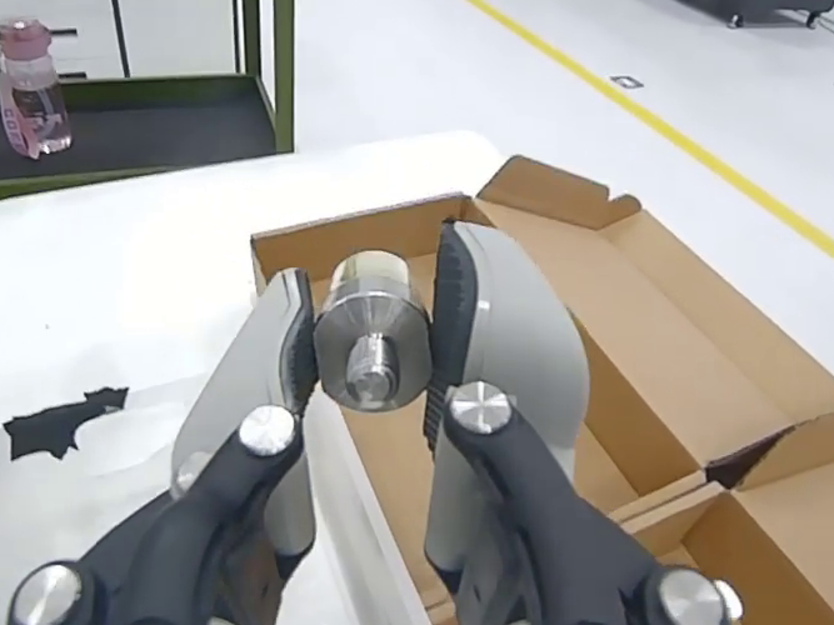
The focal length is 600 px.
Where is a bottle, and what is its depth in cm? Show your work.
Pixel: (35, 120)
Edge pixels: (12, 18), (43, 154)
Size in pixels = sqrt((43 - 12)^2 + (154 - 18)^2) = 139 px
True size: about 21.5 cm
Distance from the camera = focal length * true size / size in pixels = 600 * 21.5 / 139 = 92.8 cm
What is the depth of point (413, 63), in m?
2.343
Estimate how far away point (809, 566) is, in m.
0.327
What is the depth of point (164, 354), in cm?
48.8
